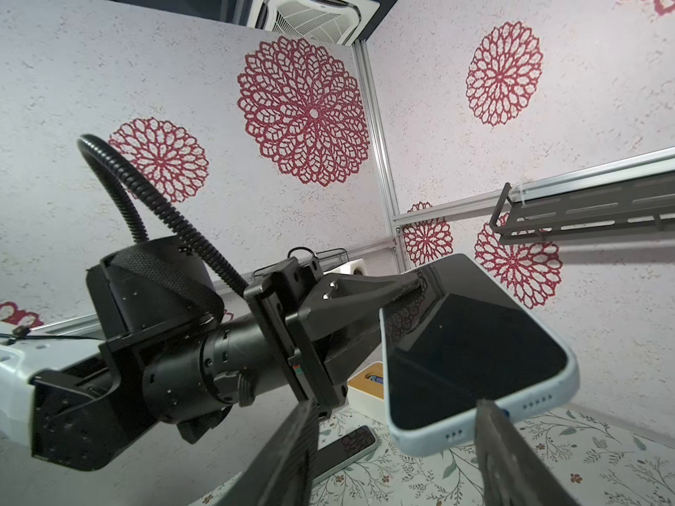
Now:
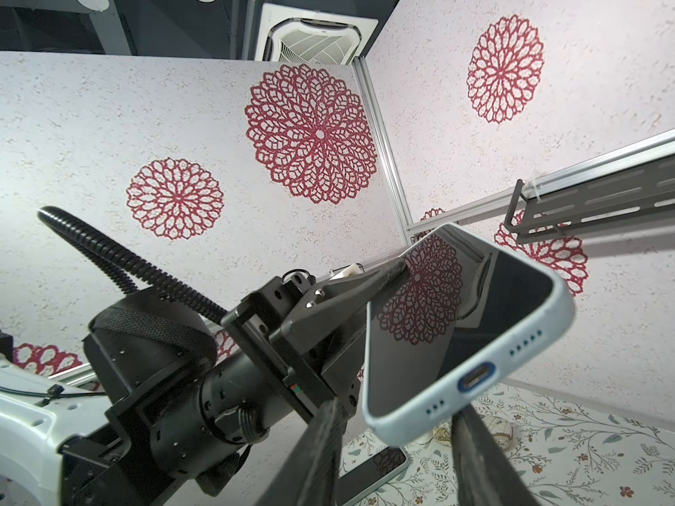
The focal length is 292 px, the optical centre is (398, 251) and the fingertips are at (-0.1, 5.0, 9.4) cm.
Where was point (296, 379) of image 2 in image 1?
[301, 361]
